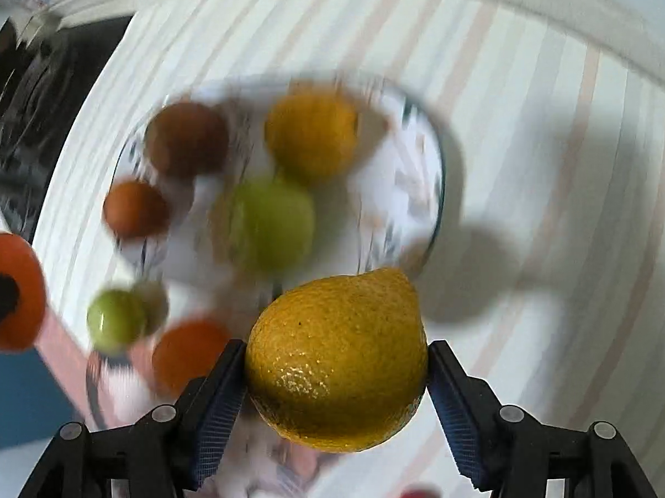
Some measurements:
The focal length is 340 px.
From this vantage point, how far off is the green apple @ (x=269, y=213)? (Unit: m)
0.179 metres
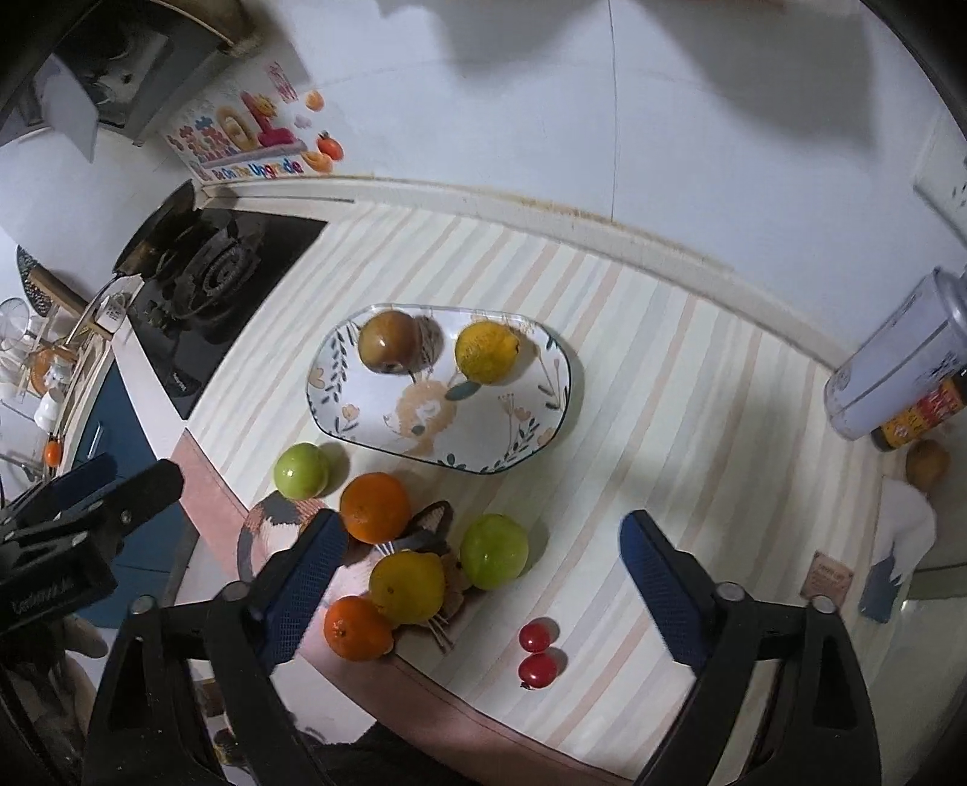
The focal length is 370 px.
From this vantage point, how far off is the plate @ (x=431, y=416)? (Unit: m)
0.356 metres
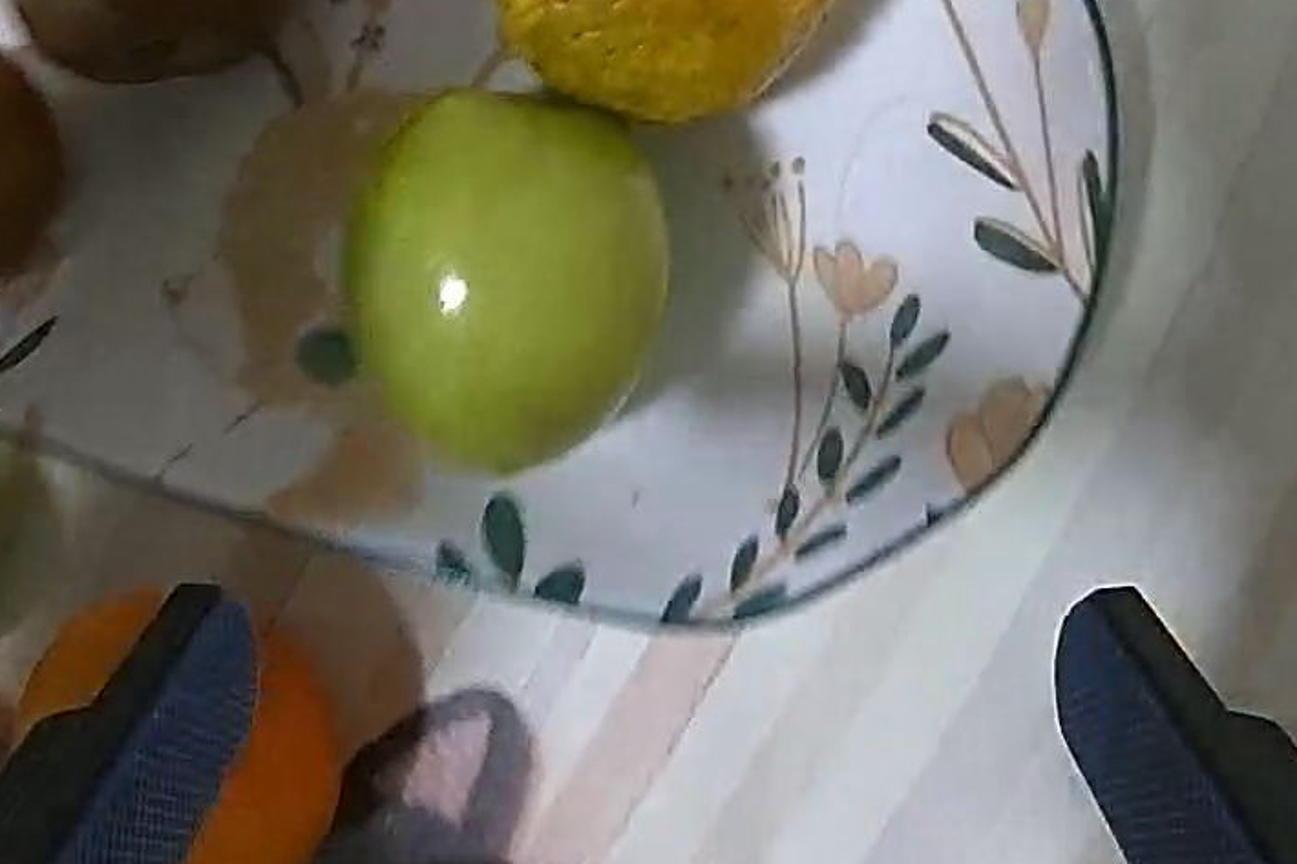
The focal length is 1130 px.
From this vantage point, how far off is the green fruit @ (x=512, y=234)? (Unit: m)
0.158 metres
